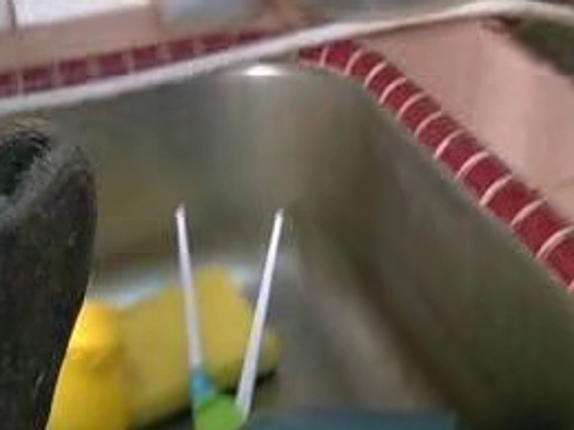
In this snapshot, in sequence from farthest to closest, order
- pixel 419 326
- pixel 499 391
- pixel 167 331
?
pixel 167 331 → pixel 419 326 → pixel 499 391

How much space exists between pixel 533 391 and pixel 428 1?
0.716 ft

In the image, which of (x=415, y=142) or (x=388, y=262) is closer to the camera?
(x=415, y=142)

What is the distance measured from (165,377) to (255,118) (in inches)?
5.62

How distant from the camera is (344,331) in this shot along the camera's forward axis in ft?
1.62

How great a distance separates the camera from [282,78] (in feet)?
1.56

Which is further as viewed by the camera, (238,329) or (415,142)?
(238,329)

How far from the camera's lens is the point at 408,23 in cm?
47.3

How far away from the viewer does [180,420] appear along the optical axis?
468 mm

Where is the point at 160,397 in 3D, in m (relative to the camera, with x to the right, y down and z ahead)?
(-0.063, 0.089, 0.460)

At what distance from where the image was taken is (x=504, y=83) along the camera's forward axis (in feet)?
1.39

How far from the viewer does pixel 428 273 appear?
415mm

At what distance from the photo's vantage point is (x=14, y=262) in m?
0.08

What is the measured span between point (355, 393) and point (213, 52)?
19.4cm

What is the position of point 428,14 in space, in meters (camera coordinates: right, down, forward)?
(0.077, -0.109, 0.473)

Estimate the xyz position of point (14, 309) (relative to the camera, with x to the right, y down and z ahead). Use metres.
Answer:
(-0.024, 0.008, 0.079)

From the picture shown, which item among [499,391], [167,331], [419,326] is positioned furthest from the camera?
[167,331]

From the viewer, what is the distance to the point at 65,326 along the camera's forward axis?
0.312 feet

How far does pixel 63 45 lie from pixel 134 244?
0.390 feet

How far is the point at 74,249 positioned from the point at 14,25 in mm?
460

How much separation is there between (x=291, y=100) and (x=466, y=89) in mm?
101

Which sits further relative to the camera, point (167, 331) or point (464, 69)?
point (167, 331)

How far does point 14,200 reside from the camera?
0.08 meters
